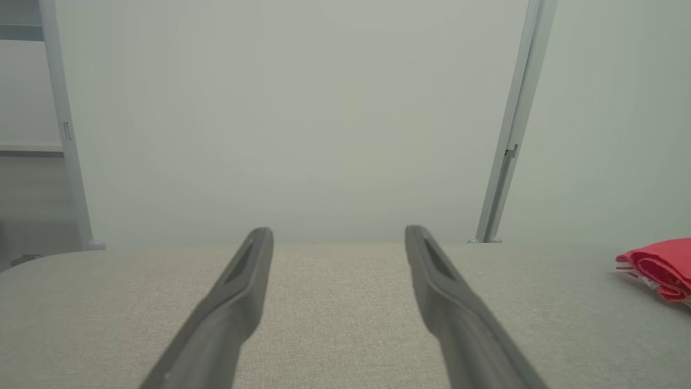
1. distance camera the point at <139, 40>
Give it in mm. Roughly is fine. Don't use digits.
six hundred twenty millimetres
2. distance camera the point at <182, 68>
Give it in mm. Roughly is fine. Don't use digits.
six hundred forty-nine millimetres
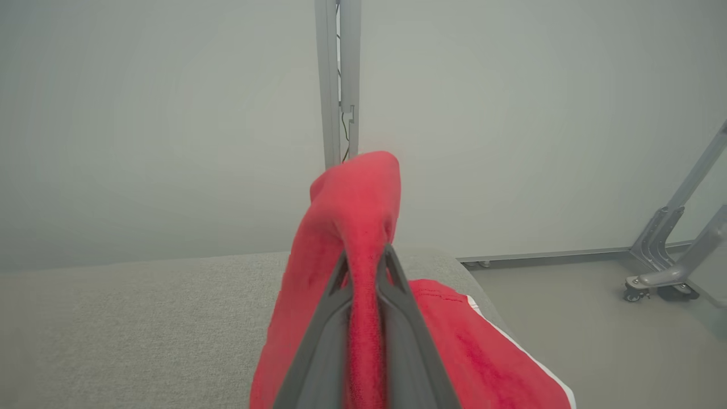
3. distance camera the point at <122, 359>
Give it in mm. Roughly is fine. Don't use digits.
two hundred sixty-two millimetres
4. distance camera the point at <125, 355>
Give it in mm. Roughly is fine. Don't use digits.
two hundred sixty-five millimetres
